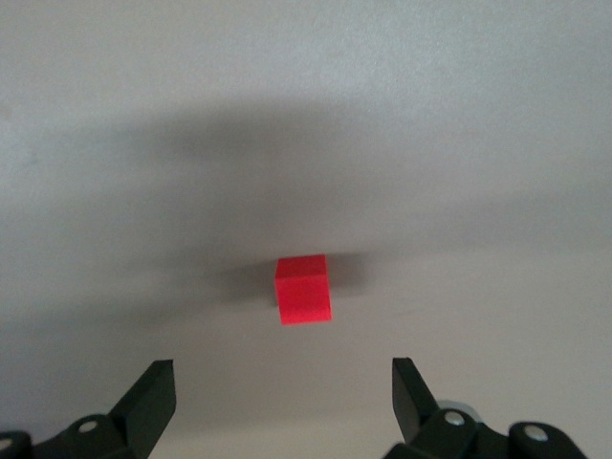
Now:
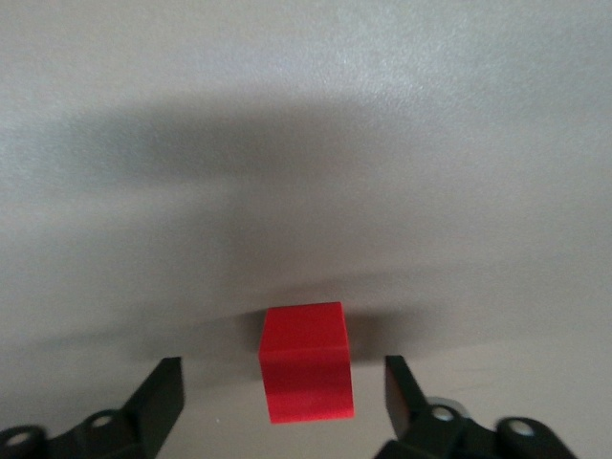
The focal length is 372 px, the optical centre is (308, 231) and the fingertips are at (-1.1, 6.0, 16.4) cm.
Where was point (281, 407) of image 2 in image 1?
[288, 315]
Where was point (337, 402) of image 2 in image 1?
[321, 311]
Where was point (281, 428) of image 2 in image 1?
[288, 328]
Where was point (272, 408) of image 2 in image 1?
[282, 315]
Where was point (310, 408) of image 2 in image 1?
[305, 315]
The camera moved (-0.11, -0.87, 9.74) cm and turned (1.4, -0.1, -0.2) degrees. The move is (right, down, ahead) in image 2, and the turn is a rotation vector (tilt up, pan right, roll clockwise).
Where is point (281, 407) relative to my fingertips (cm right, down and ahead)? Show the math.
Same point in image 1: (288, 315)
Lens distortion: small
With the camera's turn undone = (288, 315) rotated by (-1.4, 0.1, 0.2) degrees = (288, 325)
Shift in y = 325 - 407 = -82 px
Pixels from centre = 325 - 231 = 94 px
Depth = (focal length * move down - pixels from centre * move ahead) / shift = (372 * (-0.87) - 94 * 9.74) / (-82) = (-323.64 - 915.56) / (-82) = -1239.2 / (-82) = 15.1 cm
Right of the camera = (x - centre x) * depth / focal length = (281 - 308) * 15.1 / 372 = -1.1 cm
Down from the camera = (y - centre y) * depth / focal length = (407 - 231) * 15.1 / 372 = 7.1 cm
From the fingertips = (right, down, depth) - fingertips = (-1.1, 7.1, 15.1) - (-1.1, 6.0, 16.4) = (0.0, 1.1, -1.3) cm
Between the fingers? maybe
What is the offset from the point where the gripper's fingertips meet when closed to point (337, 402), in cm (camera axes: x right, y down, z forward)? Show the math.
Same point in image 1: (321, 311)
Lens distortion: small
With the camera's turn undone = (321, 311) rotated by (-1.4, 0.1, 0.2) degrees = (321, 321)
Shift in y = 321 - 402 = -81 px
Pixels from centre = 321 - 231 = 90 px
Depth = (focal length * move down - pixels from centre * move ahead) / shift = (372 * (-0.87) - 90 * 9.74) / (-81) = (-323.64 - 876.6) / (-81) = -1200.24 / (-81) = 14.8 cm
Right of the camera = (x - centre x) * depth / focal length = (337 - 308) * 14.8 / 372 = 1.2 cm
Down from the camera = (y - centre y) * depth / focal length = (402 - 231) * 14.8 / 372 = 6.8 cm
From the fingertips = (right, down, depth) - fingertips = (1.2, 6.8, 14.8) - (-1.1, 6.0, 16.4) = (2.3, 0.8, -1.6) cm
Between the fingers? maybe
